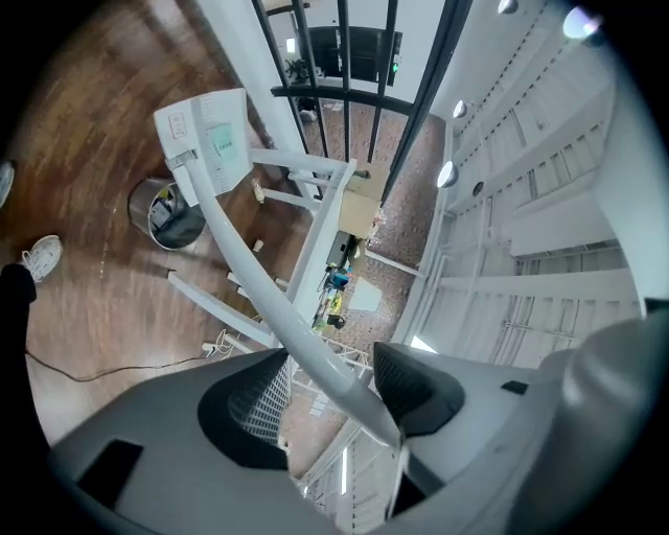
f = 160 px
Estimate how far point (x=454, y=155) lies from point (x=391, y=331) in the physical scene.

My estimate is 5.51 m.

Please report how much more distance separates the camera from point (x=391, y=331) than from point (x=451, y=329).

About 1.29 m further away.

Relative to the camera, is point (x=313, y=397) farther off than point (x=379, y=295)? True or false?

True

Work out how far point (x=217, y=294) is from the camera's viewpoint.

Estimated at 1.03 m.

Estimate, in the real 3D scene, the distance from point (x=379, y=295) to point (x=313, y=397).

Approximately 4.64 m.

